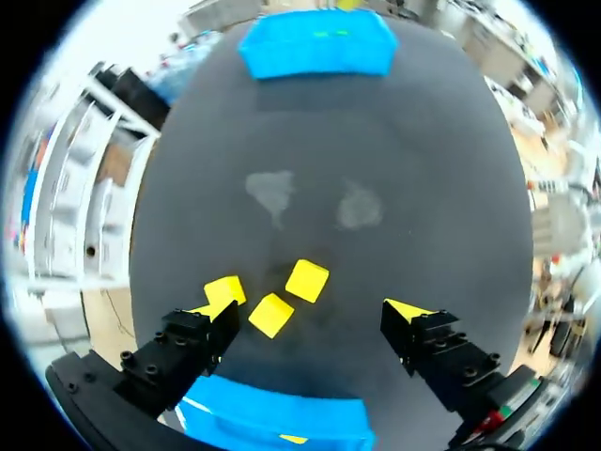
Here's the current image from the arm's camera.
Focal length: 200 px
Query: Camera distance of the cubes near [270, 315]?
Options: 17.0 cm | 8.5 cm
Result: 17.0 cm
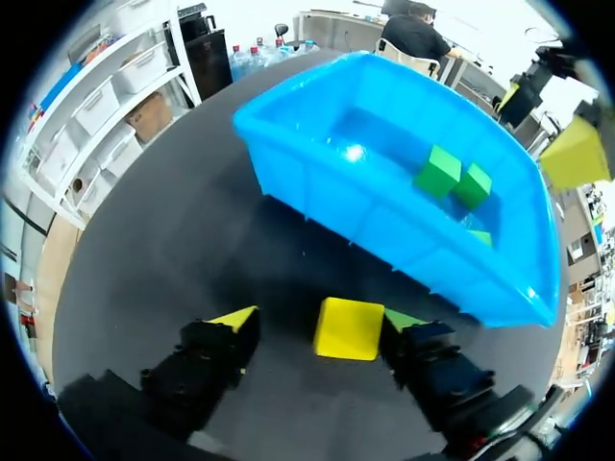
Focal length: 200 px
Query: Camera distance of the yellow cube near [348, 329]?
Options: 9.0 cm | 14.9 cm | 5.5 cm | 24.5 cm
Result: 9.0 cm
